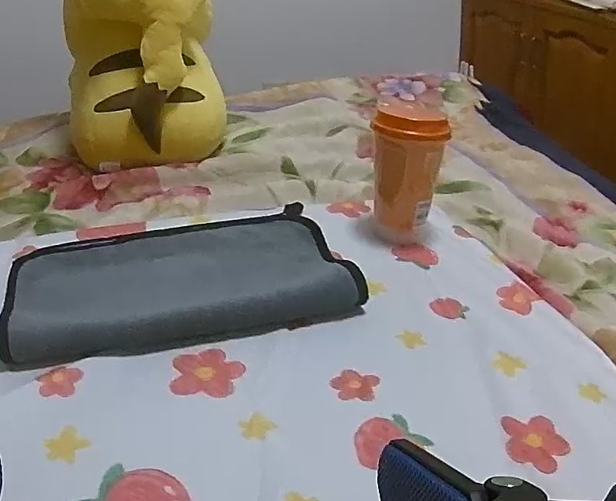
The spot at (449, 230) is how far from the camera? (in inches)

Depth: 25.9 in.

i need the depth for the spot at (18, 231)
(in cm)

Its depth is about 65.1 cm.

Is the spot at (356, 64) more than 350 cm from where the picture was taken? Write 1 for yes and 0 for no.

0

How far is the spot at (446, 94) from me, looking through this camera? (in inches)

About 46.9 in.

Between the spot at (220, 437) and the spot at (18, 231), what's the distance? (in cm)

Somewhere around 43.8 cm.

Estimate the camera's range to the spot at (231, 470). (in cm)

Roughly 33.7 cm.

